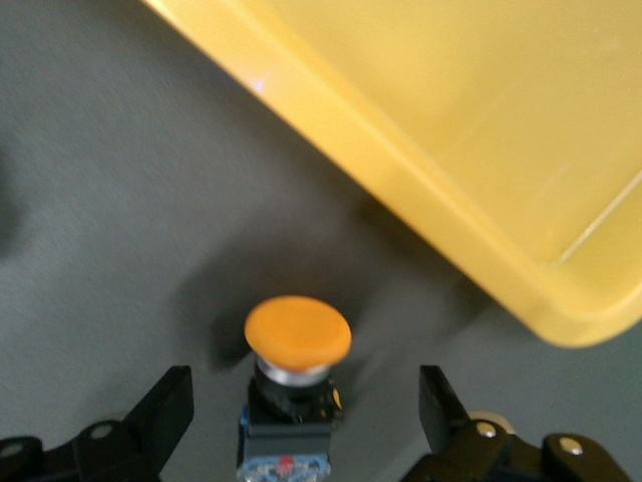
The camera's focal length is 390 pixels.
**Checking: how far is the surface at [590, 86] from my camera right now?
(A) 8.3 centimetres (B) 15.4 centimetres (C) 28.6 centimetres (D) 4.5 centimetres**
(B) 15.4 centimetres

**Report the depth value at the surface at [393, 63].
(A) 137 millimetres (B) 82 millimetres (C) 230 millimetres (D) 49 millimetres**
(A) 137 millimetres

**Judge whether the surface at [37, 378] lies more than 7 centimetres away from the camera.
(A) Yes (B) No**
(A) Yes

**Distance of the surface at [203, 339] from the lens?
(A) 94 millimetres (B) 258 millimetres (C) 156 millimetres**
(C) 156 millimetres

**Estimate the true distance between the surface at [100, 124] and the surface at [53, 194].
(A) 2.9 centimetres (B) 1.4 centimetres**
(A) 2.9 centimetres

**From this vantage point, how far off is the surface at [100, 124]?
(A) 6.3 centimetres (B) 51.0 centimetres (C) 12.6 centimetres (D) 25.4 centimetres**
(C) 12.6 centimetres

